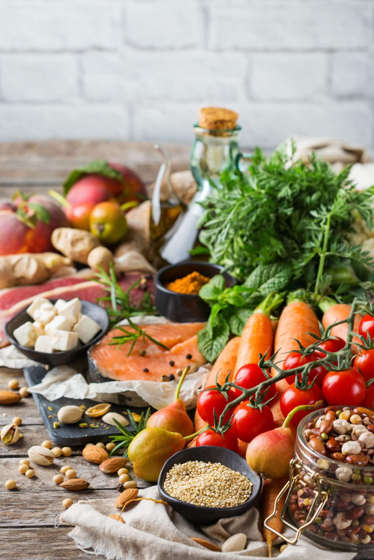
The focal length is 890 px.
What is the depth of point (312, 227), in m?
0.942
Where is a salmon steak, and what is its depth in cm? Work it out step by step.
Location: (149, 353)
Opposite edges: (89, 363), (196, 345)
Span in pixels = √((196 - 89)² + (363 - 345)²) = 109 px
True span ≈ 11.2 cm
Depth = focal length · true span / span in pixels = 890 · 11.2 / 109 = 91.4 cm
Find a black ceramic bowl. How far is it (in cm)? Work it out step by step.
Location: (59, 355)
Opposite edges: (12, 343), (108, 325)
Span in pixels = √((108 - 12)² + (343 - 325)²) = 98 px
True span ≈ 10.3 cm
Depth = focal length · true span / span in pixels = 890 · 10.3 / 98 = 93.5 cm
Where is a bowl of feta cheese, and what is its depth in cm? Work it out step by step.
Location: (56, 330)
Opposite edges: (7, 336), (108, 322)
Span in pixels = √((108 - 7)² + (336 - 322)²) = 102 px
True span ≈ 10.7 cm
Depth = focal length · true span / span in pixels = 890 · 10.7 / 102 = 93.4 cm
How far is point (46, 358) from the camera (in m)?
0.921
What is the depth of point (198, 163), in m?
1.086
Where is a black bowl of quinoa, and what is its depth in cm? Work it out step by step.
Location: (209, 510)
Opposite edges: (157, 483), (261, 484)
Span in pixels = √((261 - 157)² + (484 - 483)²) = 104 px
True span ≈ 8.5 cm
Depth = focal length · true span / span in pixels = 890 · 8.5 / 104 = 72.7 cm
